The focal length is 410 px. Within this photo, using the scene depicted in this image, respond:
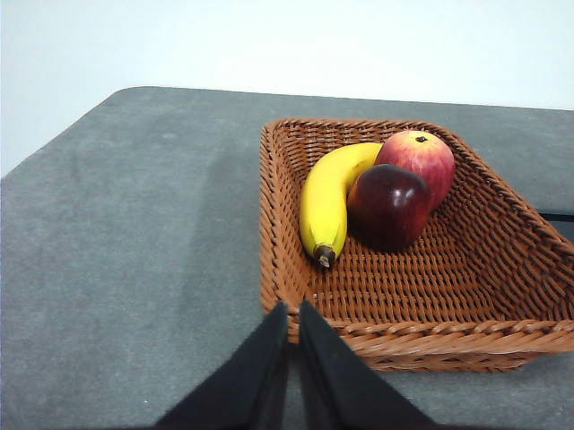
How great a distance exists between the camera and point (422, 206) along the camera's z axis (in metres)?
0.303

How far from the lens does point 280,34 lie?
0.658 metres

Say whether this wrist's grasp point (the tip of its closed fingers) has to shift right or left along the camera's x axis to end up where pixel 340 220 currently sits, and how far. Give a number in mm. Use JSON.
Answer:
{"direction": "right", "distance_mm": 33}

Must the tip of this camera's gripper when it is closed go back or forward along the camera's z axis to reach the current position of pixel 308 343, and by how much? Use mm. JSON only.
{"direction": "back", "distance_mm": 27}

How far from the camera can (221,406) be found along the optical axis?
0.072 meters

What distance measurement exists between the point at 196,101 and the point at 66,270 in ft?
1.366

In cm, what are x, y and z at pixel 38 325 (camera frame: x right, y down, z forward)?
(-16.2, 7.0, 26.0)

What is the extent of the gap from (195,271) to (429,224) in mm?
207

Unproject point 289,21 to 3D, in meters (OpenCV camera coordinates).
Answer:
(-0.007, -0.307, 0.648)

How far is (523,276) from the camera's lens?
10.70 inches

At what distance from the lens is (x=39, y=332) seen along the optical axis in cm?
25.5

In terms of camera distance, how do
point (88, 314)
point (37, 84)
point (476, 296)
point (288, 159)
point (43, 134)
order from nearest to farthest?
point (88, 314) < point (476, 296) < point (288, 159) < point (37, 84) < point (43, 134)

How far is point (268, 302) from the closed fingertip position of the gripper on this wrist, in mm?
84

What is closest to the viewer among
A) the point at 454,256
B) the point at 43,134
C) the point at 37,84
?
the point at 454,256

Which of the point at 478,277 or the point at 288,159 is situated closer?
the point at 478,277

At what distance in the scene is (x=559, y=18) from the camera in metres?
0.641

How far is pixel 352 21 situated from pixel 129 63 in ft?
1.213

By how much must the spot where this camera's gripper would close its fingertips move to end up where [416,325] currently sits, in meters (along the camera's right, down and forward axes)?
(0.057, 0.023, 0.071)

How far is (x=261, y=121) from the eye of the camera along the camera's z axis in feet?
1.954

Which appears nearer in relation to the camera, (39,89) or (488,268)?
(488,268)

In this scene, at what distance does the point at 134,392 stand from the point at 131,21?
0.603 metres

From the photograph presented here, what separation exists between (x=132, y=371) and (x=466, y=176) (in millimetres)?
300

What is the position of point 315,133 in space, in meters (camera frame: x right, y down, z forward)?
(0.023, -0.086, 0.425)

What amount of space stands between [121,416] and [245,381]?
0.565ft

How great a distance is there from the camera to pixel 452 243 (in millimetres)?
342

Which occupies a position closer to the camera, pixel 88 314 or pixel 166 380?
pixel 166 380

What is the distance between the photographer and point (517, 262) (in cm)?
28.0
